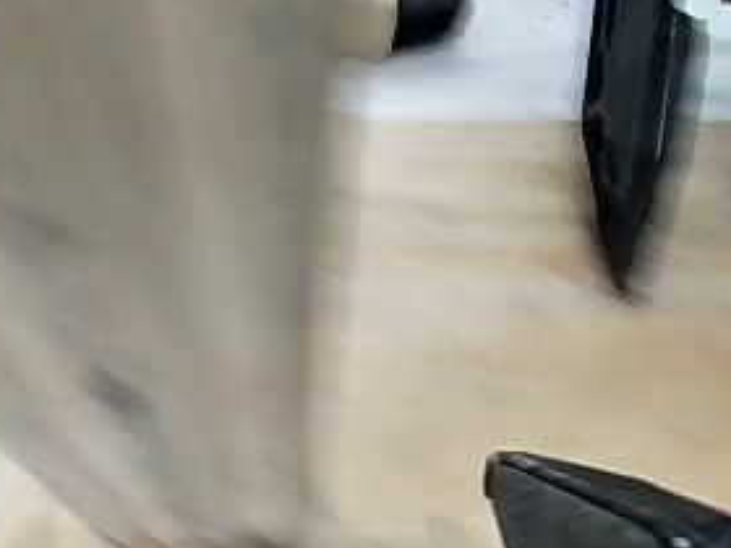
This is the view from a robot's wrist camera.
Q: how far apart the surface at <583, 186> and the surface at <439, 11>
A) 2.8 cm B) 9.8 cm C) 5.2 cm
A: B)
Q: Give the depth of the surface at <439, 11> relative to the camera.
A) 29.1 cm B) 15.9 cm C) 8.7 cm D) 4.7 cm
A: A)
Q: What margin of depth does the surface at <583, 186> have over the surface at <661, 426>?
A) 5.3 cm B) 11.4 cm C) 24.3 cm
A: A)
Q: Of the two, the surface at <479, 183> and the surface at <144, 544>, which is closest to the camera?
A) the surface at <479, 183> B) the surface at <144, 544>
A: B)
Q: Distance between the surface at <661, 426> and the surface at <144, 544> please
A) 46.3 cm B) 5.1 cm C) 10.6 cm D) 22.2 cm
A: C)
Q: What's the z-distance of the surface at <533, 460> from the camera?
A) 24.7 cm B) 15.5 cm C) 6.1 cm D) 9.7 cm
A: D)
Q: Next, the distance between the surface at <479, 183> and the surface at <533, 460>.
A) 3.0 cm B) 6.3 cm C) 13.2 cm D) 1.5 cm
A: C)
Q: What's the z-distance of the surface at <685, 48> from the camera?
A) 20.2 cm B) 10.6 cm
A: A)
